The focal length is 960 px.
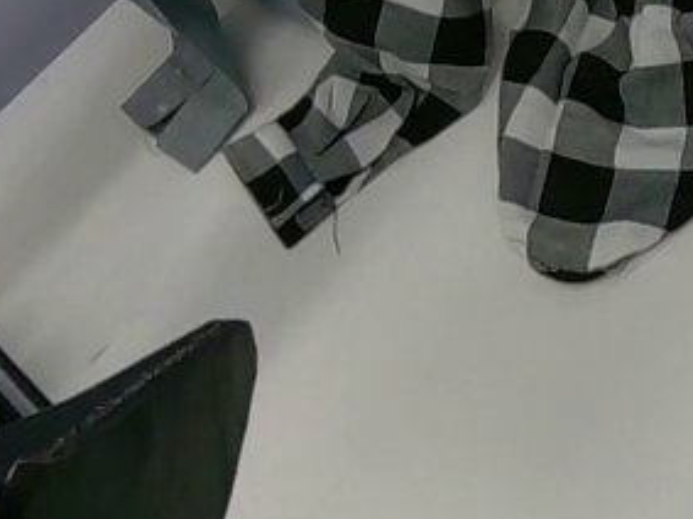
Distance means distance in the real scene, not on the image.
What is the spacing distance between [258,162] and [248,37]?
0.444ft

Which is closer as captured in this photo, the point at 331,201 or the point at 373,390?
the point at 373,390

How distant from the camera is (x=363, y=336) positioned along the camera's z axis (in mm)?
582

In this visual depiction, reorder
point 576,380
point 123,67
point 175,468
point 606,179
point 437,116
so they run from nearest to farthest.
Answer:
point 175,468 → point 576,380 → point 606,179 → point 437,116 → point 123,67

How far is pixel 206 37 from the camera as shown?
0.732 meters

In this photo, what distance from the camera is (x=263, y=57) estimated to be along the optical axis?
0.748 meters

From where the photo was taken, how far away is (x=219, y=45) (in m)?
0.740

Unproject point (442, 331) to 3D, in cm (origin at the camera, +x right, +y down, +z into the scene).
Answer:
(5.6, 4.2, 55.9)

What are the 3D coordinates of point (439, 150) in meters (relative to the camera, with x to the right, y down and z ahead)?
(0.062, -0.071, 0.628)

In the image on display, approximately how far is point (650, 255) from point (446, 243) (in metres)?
0.127

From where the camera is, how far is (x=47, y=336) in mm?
698

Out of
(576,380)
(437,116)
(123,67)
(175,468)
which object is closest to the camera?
(175,468)

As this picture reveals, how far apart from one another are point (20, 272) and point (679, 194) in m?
0.475

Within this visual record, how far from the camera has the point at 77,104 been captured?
0.818 m

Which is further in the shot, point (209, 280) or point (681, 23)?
point (209, 280)

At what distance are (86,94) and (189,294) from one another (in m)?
0.248

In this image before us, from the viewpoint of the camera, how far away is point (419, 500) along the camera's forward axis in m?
0.515

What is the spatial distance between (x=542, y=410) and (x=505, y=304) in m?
0.070

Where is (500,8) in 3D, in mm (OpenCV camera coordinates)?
(109, -178, 666)

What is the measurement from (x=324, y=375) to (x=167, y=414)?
460 mm

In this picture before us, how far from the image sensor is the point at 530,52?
0.606m

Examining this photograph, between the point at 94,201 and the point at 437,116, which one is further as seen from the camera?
the point at 94,201

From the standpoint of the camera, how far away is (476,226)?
584 mm
